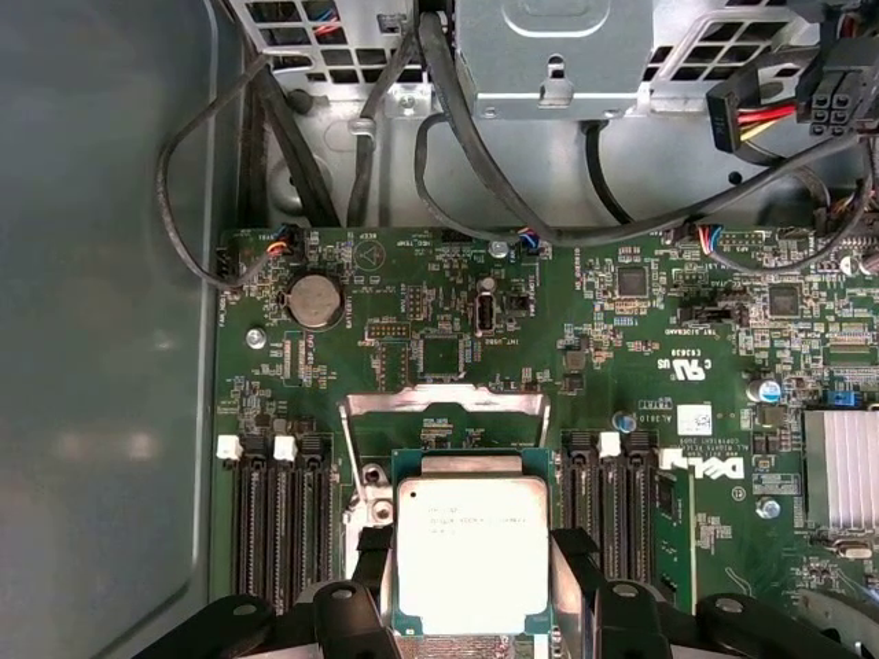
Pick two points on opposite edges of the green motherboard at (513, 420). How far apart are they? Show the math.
Actual size: about 22.5 cm
Endpoints: (214, 420), (802, 420)
Apparent size = 802 - 214 = 588 px
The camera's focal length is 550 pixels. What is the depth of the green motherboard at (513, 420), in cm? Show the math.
Distance from the camera = focal length * actual size / apparent size = 550 * 22.5 / 588 = 21.0 cm
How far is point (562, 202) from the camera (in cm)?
22.7
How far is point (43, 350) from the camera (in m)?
0.13
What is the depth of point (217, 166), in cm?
21.5
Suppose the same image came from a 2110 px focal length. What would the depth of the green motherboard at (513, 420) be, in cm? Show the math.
Distance from the camera = focal length * actual size / apparent size = 2110 * 22.5 / 588 = 80.7 cm
